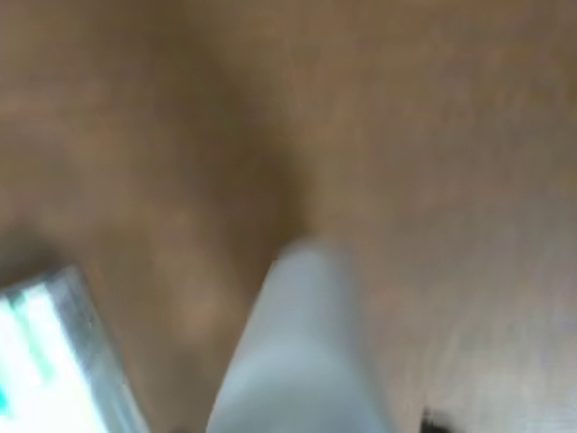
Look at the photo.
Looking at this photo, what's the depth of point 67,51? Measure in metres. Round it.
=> 0.21 metres
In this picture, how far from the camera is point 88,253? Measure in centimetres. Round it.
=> 22 centimetres
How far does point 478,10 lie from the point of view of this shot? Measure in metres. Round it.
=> 0.20 metres
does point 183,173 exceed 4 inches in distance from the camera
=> Yes
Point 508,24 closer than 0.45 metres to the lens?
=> Yes
